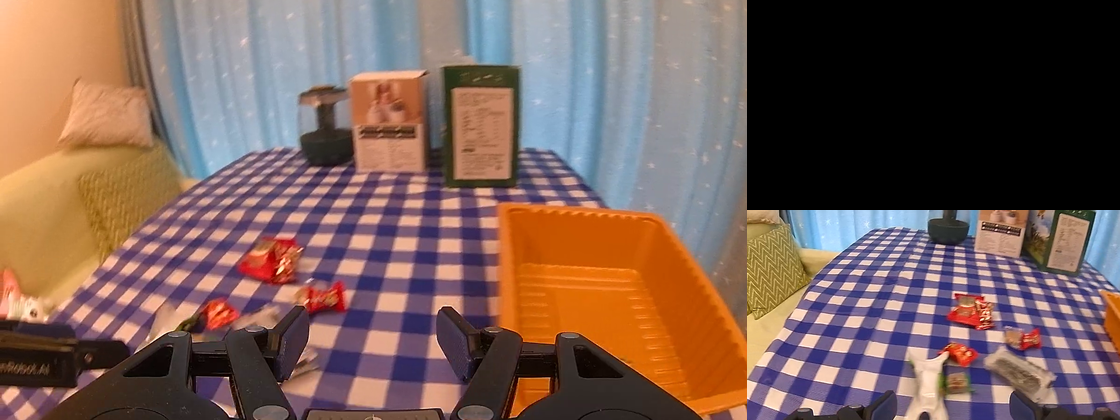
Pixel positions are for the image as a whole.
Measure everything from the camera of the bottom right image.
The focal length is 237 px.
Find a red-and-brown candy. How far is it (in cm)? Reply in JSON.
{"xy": [1023, 339], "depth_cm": 33.1}
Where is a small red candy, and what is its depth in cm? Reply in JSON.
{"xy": [962, 354], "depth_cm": 29.7}
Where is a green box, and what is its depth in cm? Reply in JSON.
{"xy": [1061, 235], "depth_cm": 51.2}
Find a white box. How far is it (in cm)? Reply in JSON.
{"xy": [1003, 222], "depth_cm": 57.6}
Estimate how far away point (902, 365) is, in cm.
29.2
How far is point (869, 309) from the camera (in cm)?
37.4
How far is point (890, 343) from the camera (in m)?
0.32
